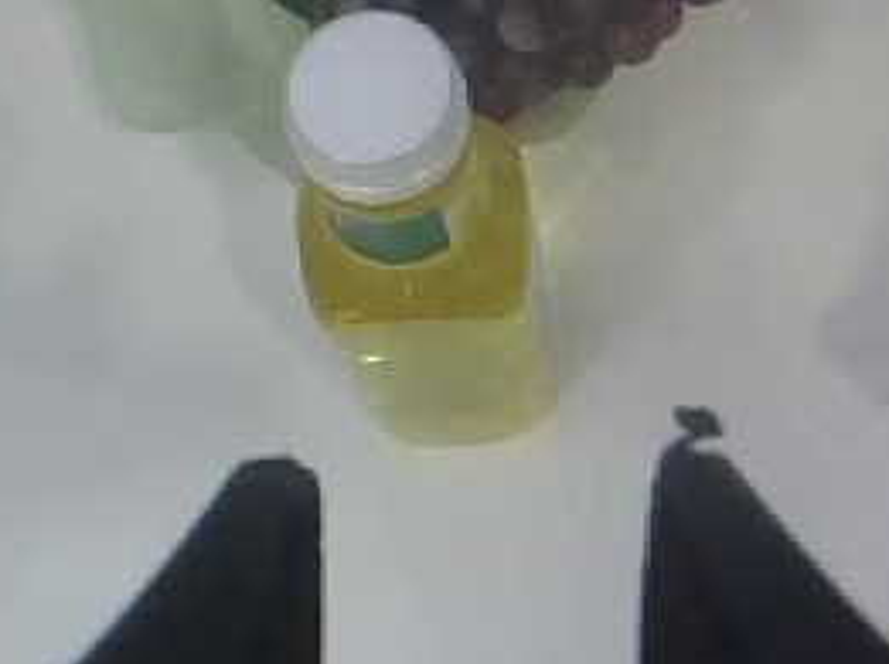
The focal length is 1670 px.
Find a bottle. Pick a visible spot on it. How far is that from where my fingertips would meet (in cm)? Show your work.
Where the fingertips would meet: at (489, 627), depth: about 12.0 cm
Bottle: at (417, 212), depth: about 39.0 cm
Forward = object depth - fingertip depth = 39.0 - 12.0 = 27.0 cm
Right of the fingertips: about -1.1 cm
Down from the fingertips: about -1.7 cm
Total distance = sqrt(forward^2 + right^2 + down^2) = sqrt(27.0^2 + (-1.1)^2 + (-1.7)^2) = 27.1 cm
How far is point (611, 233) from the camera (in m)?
0.564
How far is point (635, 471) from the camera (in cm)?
53.0
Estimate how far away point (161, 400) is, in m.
0.558
